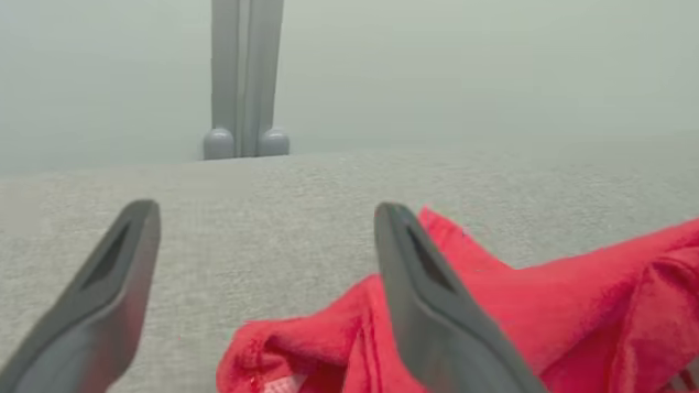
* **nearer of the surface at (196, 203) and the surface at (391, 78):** The surface at (196, 203).
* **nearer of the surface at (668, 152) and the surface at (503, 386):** The surface at (503, 386).
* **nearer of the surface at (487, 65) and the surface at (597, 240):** The surface at (597, 240).
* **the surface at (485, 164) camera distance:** 403 mm.
